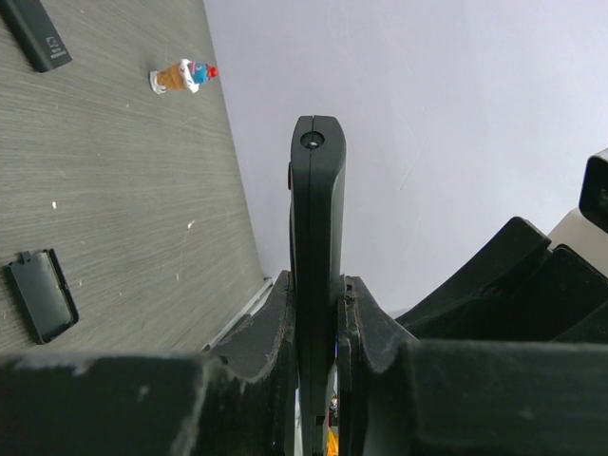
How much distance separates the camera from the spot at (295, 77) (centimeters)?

Close to 82.0 cm.

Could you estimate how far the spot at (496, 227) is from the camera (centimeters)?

Looks like 80.2 cm.

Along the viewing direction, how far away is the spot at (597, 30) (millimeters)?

It's about 740 mm away.

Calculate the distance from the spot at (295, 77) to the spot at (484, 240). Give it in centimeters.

Around 50.1 cm.

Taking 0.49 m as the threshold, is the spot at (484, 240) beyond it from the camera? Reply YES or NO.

YES

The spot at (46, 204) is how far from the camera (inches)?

Looks like 12.2 in.

